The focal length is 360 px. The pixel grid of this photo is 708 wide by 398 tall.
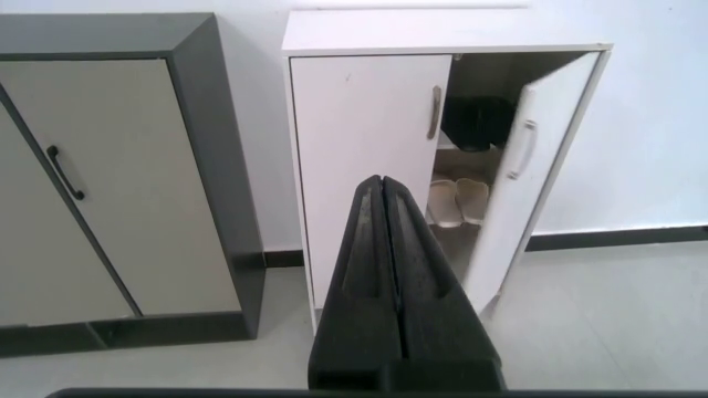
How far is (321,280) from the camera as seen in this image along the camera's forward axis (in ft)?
2.702

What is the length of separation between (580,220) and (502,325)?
0.468m

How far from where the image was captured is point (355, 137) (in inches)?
23.72

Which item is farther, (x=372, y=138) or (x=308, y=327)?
(x=308, y=327)

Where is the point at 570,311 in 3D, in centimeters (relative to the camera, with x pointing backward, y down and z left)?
(-105.6, 31.3, -64.1)

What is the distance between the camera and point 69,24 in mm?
633

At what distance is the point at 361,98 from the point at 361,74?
38 mm

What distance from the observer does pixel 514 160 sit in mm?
581

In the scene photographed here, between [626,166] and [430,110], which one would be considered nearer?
[430,110]

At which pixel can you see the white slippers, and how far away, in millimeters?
(459,199), 879 millimeters

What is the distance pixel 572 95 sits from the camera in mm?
579

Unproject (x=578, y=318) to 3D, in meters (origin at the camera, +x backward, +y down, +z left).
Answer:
(-1.041, 0.331, -0.654)

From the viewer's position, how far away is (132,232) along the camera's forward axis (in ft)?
2.292

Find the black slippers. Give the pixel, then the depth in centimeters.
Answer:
(477, 122), 74.0 centimeters

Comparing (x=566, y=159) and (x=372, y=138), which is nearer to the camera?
(x=372, y=138)

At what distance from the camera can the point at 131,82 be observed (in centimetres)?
52.1

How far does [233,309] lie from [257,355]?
0.170 meters

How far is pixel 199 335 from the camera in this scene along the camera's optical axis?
3.140ft

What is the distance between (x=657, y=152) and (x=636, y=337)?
0.527 metres
